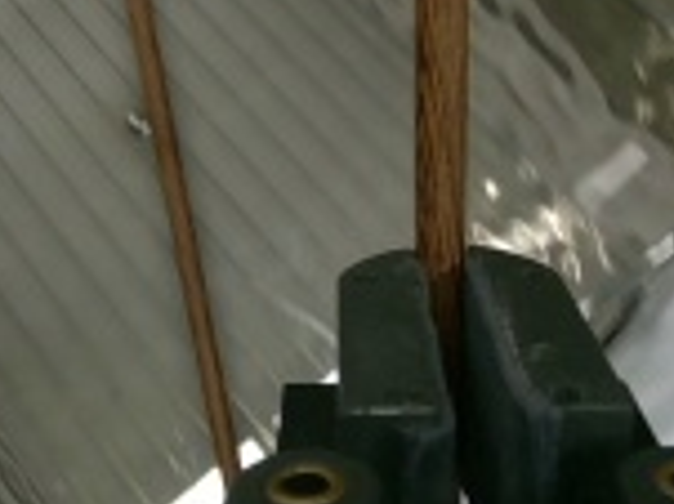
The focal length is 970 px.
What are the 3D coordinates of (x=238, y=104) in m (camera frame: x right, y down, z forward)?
(-0.027, -0.041, 0.270)

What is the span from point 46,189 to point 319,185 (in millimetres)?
73

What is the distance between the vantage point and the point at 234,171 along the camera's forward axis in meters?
0.260

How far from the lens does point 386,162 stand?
10.27 inches

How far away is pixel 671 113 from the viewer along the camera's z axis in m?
0.199

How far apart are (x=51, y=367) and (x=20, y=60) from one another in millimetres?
95

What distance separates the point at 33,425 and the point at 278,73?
116mm

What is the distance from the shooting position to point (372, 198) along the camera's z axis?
0.256 metres

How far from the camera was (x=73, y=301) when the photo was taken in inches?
9.64

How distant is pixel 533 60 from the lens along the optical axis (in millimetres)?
230

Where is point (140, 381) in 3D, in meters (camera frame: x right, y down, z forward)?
(-0.047, 0.031, 0.235)

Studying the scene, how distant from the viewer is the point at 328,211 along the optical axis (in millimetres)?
254

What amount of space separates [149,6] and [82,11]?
20 millimetres

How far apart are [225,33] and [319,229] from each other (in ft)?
0.230

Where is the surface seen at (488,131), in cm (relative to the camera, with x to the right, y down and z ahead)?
(4.2, -3.3, 26.3)

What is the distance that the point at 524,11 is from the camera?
0.723ft

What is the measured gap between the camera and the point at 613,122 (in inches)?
8.56
